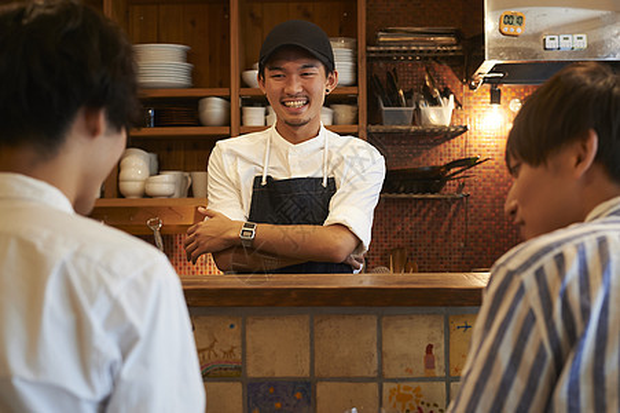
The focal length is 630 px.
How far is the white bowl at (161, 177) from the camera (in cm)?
312.3
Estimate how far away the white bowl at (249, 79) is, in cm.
315.8
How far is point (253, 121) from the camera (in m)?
3.12
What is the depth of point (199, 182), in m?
3.22
